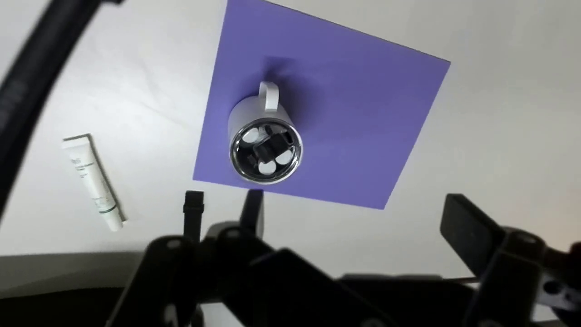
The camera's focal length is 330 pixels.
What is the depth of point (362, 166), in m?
0.54
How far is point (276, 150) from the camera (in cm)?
39.0
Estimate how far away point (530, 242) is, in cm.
11.3
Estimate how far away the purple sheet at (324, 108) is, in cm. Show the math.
Physical size ≈ 32.6 cm
Endpoints: (211, 86), (420, 128)
Size in pixels = √((420 - 211)² + (128 - 86)²) = 213 px
Depth = focal length · physical size / size in pixels = 330 · 32.6 / 213 = 50.5 cm
